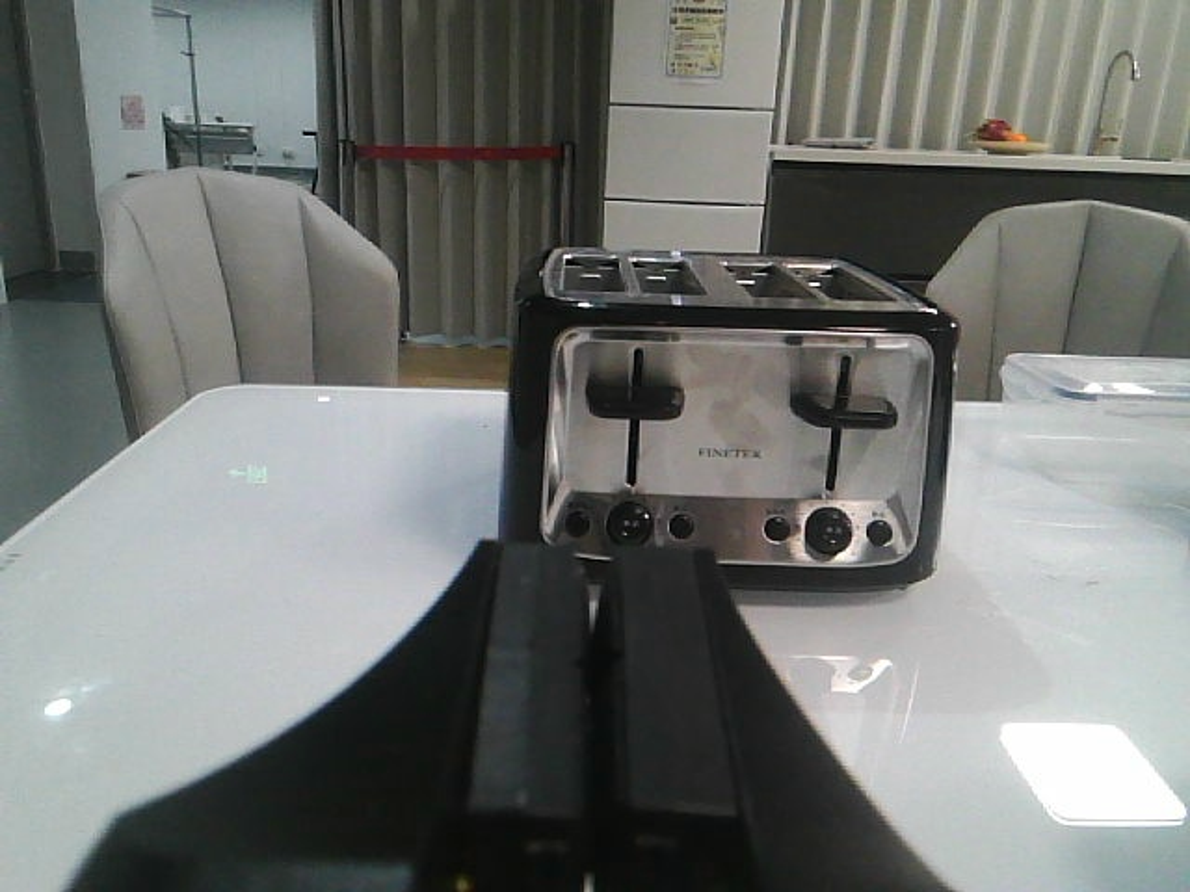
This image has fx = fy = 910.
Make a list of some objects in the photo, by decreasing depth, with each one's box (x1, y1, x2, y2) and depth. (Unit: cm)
- beige upholstered chair: [926, 201, 1190, 400], 168.6 cm
- beige upholstered chair: [100, 167, 400, 433], 149.1 cm
- clear plastic container: [1000, 353, 1190, 505], 73.6 cm
- black and silver toaster: [500, 249, 958, 589], 51.6 cm

